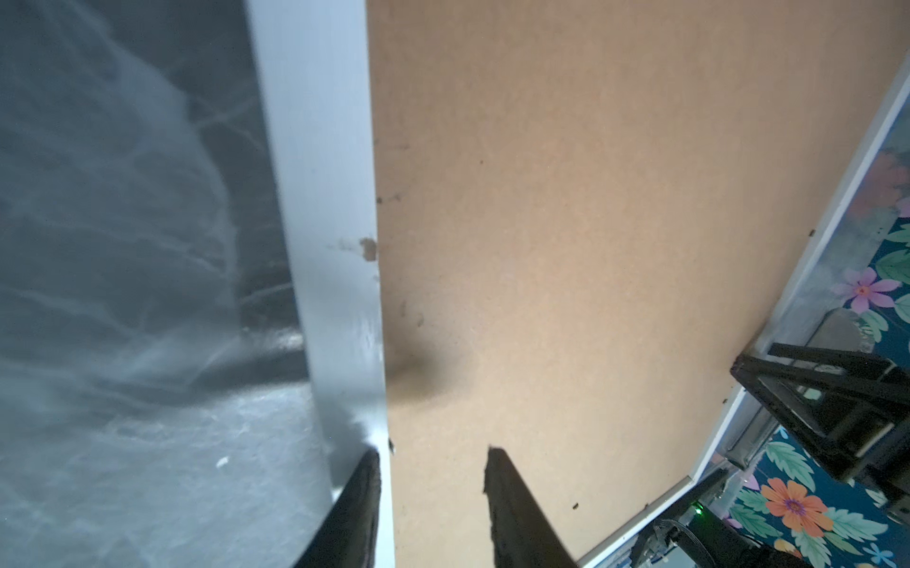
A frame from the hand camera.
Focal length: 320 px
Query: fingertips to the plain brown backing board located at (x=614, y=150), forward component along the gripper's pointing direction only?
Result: 48 millimetres
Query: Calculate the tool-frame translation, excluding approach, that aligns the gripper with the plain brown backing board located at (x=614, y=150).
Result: 58 millimetres to the right and 79 millimetres up
